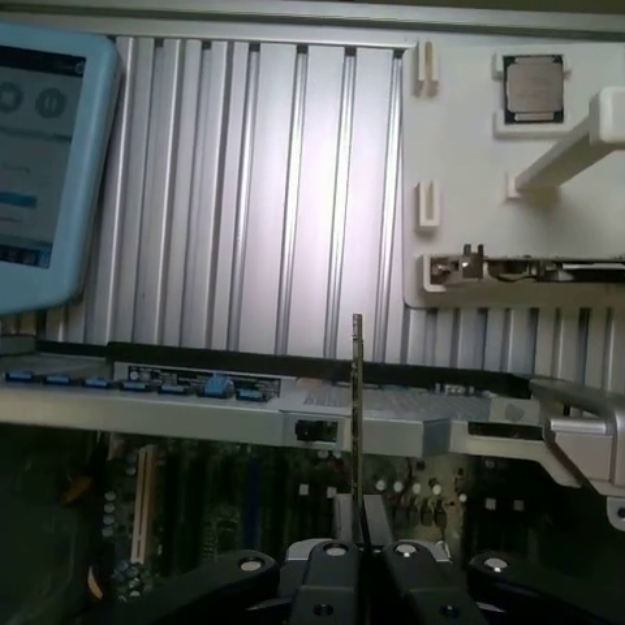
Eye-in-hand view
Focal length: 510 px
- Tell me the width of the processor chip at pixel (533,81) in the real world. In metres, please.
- 0.044 m
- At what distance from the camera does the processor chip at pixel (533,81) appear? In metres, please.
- 0.389 m
